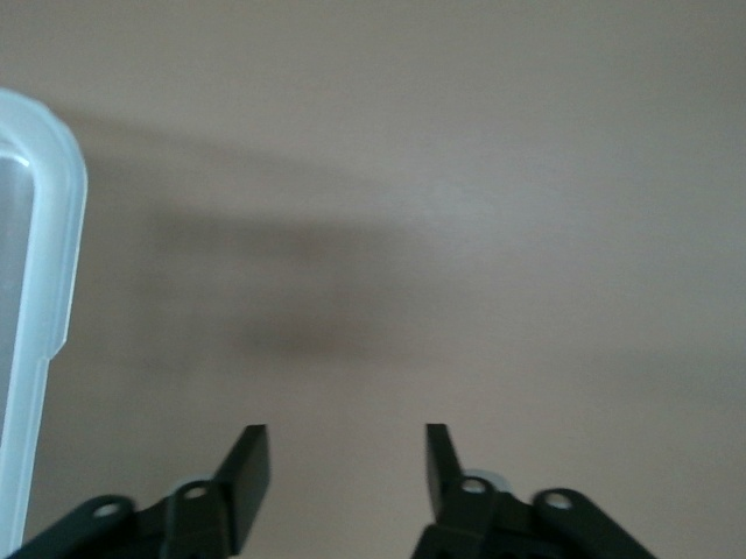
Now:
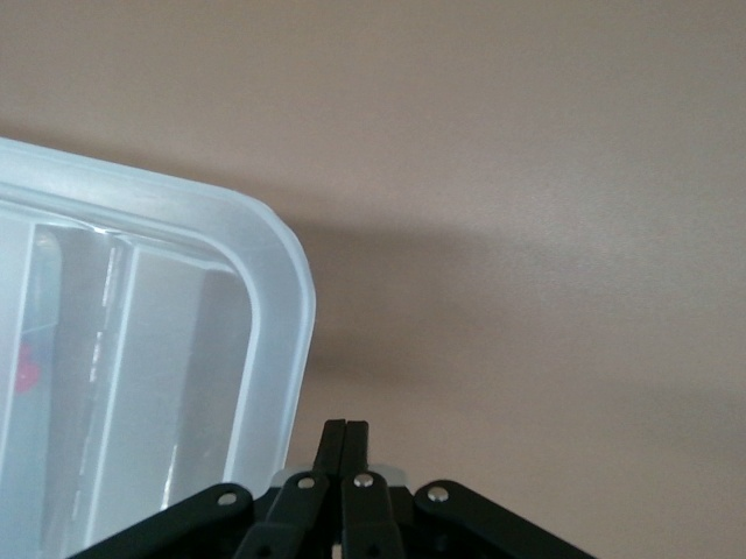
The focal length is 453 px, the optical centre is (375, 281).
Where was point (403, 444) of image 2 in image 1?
[238, 339]
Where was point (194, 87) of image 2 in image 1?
[19, 24]
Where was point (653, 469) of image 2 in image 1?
[433, 341]
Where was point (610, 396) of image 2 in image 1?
[398, 286]
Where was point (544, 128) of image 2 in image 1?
[336, 68]
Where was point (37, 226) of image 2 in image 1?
out of view
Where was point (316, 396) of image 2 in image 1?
[160, 305]
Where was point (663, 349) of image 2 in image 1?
[436, 246]
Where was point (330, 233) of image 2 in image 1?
[162, 161]
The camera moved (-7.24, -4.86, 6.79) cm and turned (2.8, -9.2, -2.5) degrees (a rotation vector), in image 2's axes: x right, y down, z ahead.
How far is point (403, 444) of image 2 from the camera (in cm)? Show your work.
Same point in image 1: (238, 339)
Lens distortion: small
With the camera's turn undone = (238, 339) rotated by (-2.8, 9.2, 2.5) degrees = (311, 355)
Shift in x = 311 - 403 = -92 px
Pixels from centre = 311 - 375 = -64 px
Depth = (focal length * move right - pixels from centre * move ahead) / shift = (453 * (-7.24) - (-64) * 6.79) / (-92) = (-3279.72 - (-434.56)) / (-92) = -2845.16 / (-92) = 30.9 cm
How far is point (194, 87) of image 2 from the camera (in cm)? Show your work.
Same point in image 1: (19, 24)
Lens distortion: small
With the camera's turn undone = (19, 24) rotated by (-2.8, 9.2, 2.5) degrees = (140, 64)
Shift in x = 140 - 194 = -54 px
Pixels from centre = 140 - 375 = -235 px
Depth = (focal length * move right - pixels from centre * move ahead) / shift = (453 * (-7.24) - (-235) * 6.79) / (-54) = (-3279.72 - (-1595.65)) / (-54) = -1684.07 / (-54) = 31.2 cm
